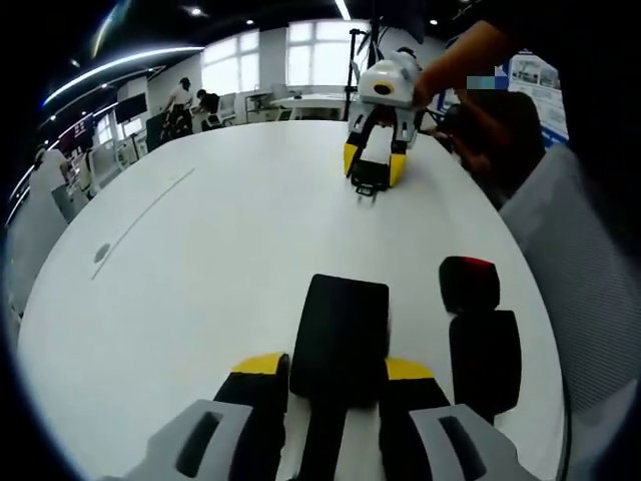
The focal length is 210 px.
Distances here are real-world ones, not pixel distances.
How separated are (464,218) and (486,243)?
4.6 cm

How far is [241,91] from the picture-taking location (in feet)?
10.056

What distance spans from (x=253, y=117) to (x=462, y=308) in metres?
4.414

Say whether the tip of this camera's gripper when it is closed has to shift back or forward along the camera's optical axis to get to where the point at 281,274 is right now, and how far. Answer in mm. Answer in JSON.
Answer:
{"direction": "forward", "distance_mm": 56}

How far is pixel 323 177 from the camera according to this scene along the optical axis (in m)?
0.290

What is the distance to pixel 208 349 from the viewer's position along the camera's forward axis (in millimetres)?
122

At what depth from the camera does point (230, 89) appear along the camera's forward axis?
300.4 centimetres

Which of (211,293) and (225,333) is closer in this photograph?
(225,333)

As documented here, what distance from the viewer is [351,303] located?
117 millimetres

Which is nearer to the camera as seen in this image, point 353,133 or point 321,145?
point 353,133

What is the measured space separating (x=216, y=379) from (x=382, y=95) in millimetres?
353

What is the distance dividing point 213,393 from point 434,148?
607 millimetres

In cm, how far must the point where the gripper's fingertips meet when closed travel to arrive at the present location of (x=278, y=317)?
5.1

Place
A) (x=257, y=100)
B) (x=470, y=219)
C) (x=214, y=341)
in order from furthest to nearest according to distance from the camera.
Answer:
(x=257, y=100), (x=470, y=219), (x=214, y=341)

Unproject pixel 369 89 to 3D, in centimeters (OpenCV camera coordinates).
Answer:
(5.4, -22.3, 22.1)

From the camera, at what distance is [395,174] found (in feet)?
0.870

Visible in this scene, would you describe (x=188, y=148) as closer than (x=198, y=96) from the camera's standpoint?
Yes

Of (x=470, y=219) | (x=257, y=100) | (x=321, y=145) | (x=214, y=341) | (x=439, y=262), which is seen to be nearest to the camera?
(x=214, y=341)

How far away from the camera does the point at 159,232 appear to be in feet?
0.667

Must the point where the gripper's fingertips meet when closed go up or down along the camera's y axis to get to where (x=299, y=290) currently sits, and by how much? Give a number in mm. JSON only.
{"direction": "up", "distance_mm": 30}

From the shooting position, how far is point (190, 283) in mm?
159

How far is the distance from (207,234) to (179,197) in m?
0.133

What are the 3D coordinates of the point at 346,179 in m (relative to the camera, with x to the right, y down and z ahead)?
(0.024, -0.105, 0.287)

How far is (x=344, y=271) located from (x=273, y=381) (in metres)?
0.112

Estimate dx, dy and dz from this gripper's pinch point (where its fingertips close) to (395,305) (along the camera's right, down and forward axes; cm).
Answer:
(4.7, -1.9, 3.9)

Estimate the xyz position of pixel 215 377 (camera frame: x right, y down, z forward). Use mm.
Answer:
(-76, 83, 109)

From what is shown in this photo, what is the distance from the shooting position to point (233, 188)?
269mm
